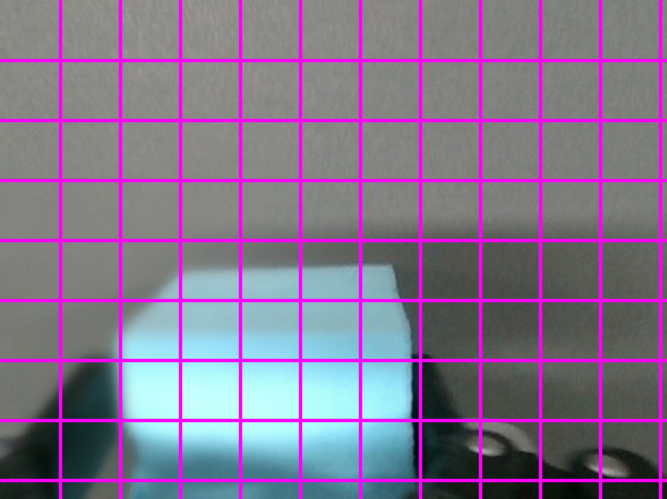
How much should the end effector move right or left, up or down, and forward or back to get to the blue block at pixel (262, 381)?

0 centimetres right / 3 centimetres up / 4 centimetres back

